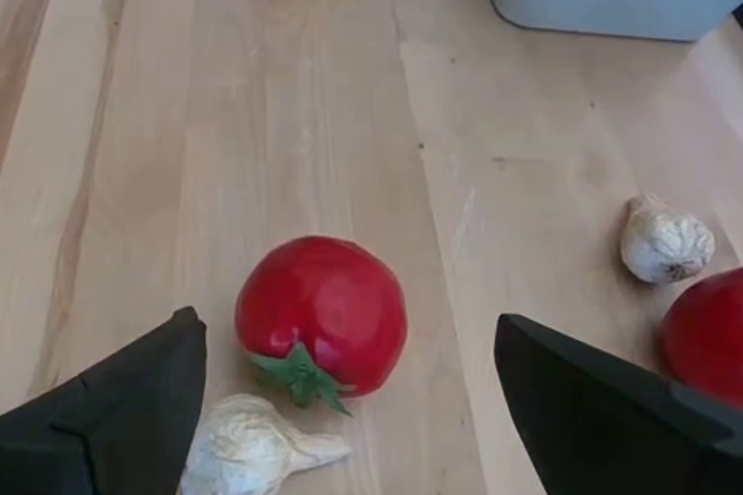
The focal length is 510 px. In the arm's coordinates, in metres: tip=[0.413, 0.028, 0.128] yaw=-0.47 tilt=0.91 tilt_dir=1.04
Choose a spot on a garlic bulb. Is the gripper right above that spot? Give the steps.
Garlic bulb: at (250, 453)
Where the gripper would land: (310, 440)
Offset right in the image ≈ -0.024 m
Offset up in the image ≈ -0.009 m
Image right, in the arm's axes = (cos(yaw), sin(yaw)) = (cos(-0.47), sin(-0.47)) = (0.892, -0.453)
Image up, in the arm's axes = (-sin(yaw), cos(yaw)) = (0.453, 0.892)
Move = offset right × image right + offset up × image up = -0.024 × (0.892, -0.453) + (-0.009) × (0.453, 0.892) = (-0.025, 0.003) m
New position = tip + move = (0.413, 0.028) + (-0.025, 0.003) = (0.388, 0.031) m
Distance to move = √((-0.025)² + 0.003²) = 0.025 m
Lined up (within 0.02 m)? 0.025 ≥ 0.02, so no
